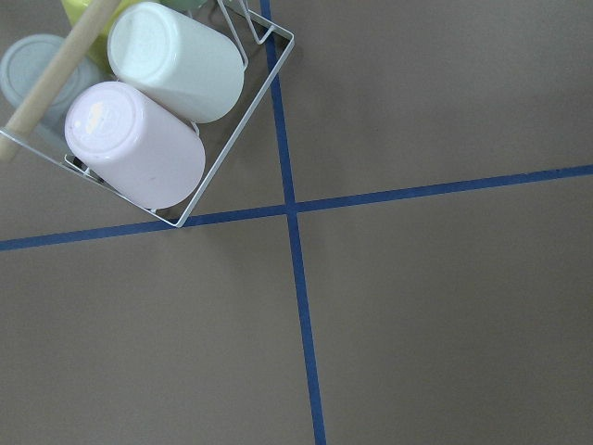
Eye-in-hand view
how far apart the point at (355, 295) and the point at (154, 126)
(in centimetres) about 23.8 centimetres
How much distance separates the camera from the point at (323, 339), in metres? about 0.406 metres
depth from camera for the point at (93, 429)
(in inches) about 15.8 inches
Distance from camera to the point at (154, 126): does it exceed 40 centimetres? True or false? false
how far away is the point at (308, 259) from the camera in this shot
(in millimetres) about 416 millimetres
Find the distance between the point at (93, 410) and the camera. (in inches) about 15.8 inches
